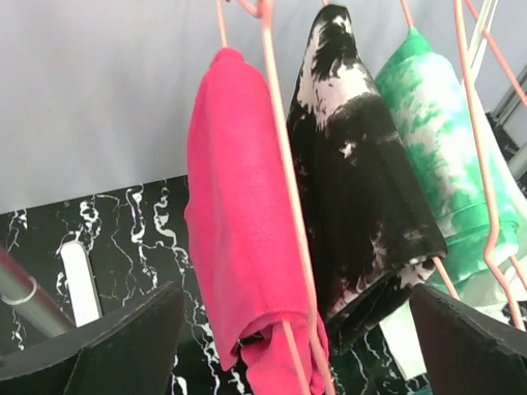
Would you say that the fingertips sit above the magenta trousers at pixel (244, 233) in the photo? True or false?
False.
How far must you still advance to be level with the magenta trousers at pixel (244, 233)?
About 96 millimetres.
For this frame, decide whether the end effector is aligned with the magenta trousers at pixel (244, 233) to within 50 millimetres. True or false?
False.
